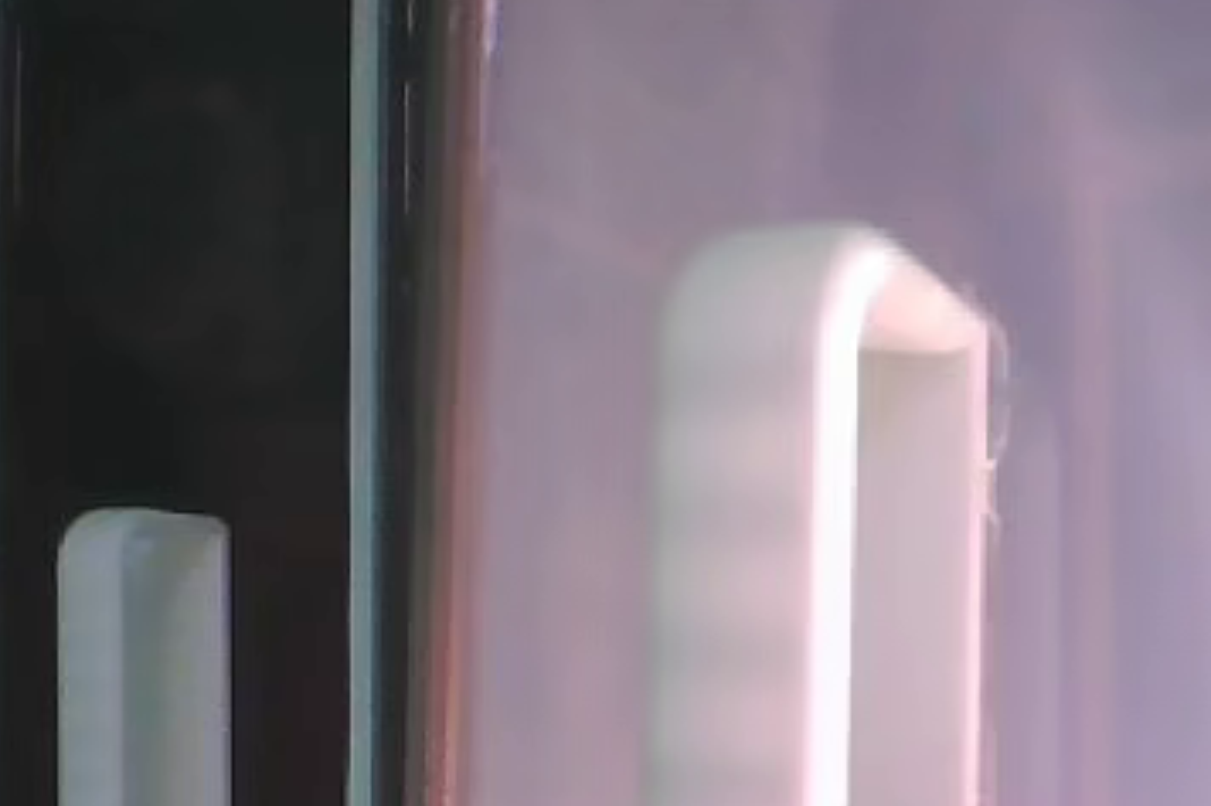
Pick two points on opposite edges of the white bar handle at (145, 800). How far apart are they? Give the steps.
True span ≈ 2.9 cm
Endpoints: (59, 800), (226, 800)
Span in pixels = 226 − 59 = 167 px
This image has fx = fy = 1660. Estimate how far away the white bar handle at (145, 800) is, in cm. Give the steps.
Depth = focal length × true span / span in pixels = 1660 × 2.9 / 167 = 28.8 cm
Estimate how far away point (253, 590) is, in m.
0.296
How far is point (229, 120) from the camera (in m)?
0.305
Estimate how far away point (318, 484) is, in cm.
29.2
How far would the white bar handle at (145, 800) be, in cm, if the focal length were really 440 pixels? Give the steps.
Depth = focal length × true span / span in pixels = 440 × 2.9 / 167 = 7.6 cm
